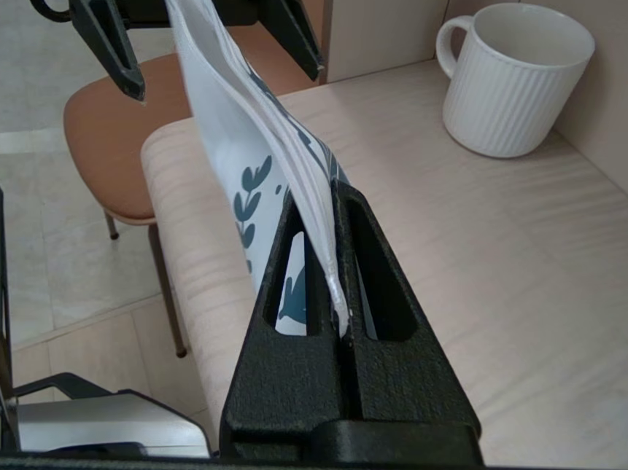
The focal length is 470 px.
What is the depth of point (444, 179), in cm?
39.4
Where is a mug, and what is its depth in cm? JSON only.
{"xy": [511, 80], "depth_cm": 35.1}
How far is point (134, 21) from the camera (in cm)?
27.6
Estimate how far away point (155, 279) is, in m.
1.29
